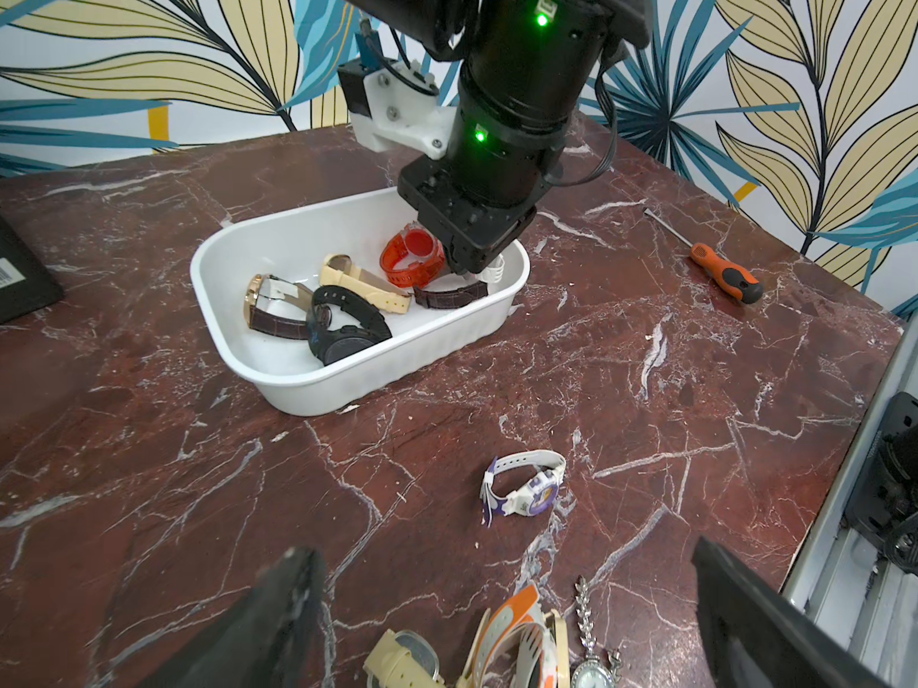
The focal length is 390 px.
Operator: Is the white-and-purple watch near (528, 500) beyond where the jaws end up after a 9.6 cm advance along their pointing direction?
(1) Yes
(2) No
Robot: 1
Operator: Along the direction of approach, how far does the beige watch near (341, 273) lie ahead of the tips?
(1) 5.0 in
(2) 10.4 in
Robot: 2
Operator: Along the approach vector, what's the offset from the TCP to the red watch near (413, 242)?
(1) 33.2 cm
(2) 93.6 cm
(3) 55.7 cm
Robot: 1
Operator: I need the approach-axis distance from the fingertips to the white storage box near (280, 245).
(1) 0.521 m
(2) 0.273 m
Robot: 2
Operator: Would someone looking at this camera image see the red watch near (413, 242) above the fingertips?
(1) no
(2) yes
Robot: 2
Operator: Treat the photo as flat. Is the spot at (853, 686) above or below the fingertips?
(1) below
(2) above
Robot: 1
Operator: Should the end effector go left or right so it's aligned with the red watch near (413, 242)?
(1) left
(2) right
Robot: 1
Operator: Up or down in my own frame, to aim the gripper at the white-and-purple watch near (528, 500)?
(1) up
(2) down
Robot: 2
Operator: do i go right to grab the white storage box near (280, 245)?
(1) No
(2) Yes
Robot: 1
